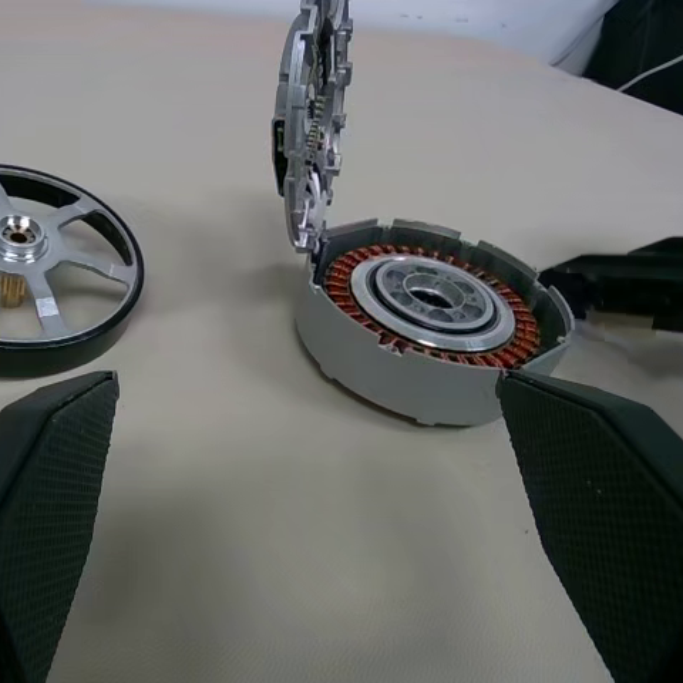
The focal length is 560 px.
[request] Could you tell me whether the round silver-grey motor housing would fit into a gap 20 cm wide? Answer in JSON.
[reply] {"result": true}
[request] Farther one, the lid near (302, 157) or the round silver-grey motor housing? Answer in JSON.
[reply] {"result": "round silver-grey motor housing"}
